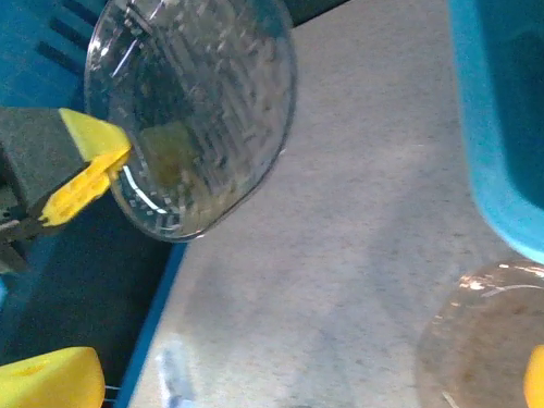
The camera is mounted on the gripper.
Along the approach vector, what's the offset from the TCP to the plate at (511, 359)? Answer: about 152 millimetres
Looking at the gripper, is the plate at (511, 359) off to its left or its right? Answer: right
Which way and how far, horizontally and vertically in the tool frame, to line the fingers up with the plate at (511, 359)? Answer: right: 142 millimetres, then down: 152 millimetres
